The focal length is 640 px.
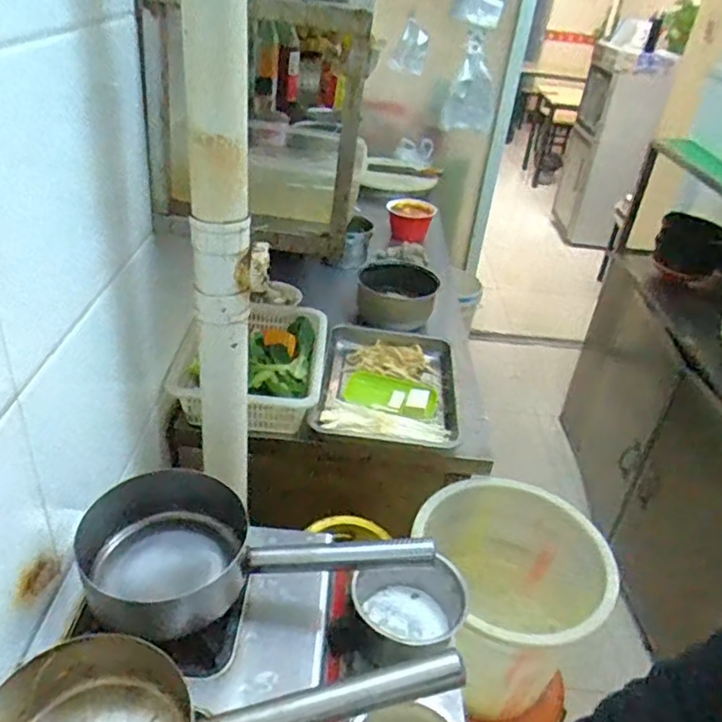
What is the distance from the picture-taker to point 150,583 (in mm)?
724

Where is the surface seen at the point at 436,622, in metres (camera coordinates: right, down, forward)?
(0.107, 0.371, 0.902)

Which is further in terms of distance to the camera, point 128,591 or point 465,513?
point 465,513

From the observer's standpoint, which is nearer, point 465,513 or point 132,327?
point 132,327

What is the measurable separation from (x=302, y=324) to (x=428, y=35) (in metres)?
1.606

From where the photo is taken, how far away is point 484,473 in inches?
48.31

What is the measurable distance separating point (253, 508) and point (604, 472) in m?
1.309

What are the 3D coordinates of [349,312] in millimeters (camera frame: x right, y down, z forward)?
(-27, -117, 1523)

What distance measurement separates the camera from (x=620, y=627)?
5.612 feet

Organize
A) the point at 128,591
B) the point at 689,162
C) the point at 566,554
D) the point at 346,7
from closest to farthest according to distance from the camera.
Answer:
1. the point at 128,591
2. the point at 346,7
3. the point at 566,554
4. the point at 689,162

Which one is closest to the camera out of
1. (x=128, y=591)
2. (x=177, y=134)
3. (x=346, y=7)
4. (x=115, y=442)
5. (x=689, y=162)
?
(x=128, y=591)

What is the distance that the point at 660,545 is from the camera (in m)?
1.895

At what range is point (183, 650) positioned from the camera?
69.1 centimetres

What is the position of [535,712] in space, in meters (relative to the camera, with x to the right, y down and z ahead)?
(0.329, 0.662, 1.199)

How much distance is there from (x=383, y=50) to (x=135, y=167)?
1.754 metres

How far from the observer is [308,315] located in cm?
138.9

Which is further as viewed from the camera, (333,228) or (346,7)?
(333,228)

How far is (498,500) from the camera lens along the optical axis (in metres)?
1.213

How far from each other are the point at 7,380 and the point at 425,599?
628 mm

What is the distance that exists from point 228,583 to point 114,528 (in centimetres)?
15.3

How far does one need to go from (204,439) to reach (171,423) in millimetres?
81

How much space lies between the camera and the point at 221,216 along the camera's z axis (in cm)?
83.8

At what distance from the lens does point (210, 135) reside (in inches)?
30.57
